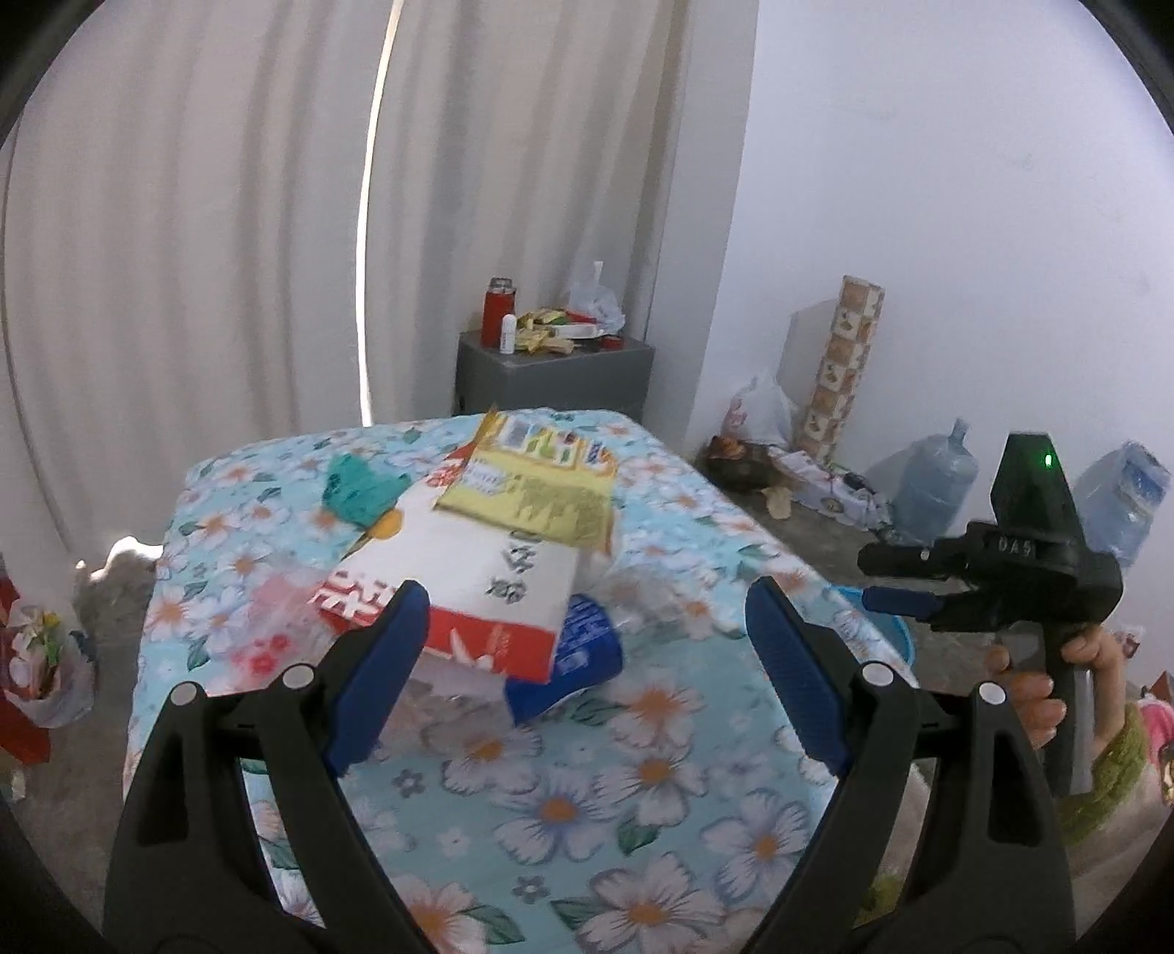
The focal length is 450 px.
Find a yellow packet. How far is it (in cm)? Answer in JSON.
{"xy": [544, 485], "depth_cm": 26.8}
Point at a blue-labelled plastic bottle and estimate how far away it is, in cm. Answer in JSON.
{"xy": [580, 654], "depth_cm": 23.7}
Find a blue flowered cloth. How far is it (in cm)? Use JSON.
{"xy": [661, 771], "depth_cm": 22.2}
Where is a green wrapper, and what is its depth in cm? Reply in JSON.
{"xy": [364, 489], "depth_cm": 36.3}
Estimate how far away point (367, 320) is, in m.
1.002
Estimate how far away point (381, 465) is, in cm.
46.4
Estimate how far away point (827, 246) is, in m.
1.416
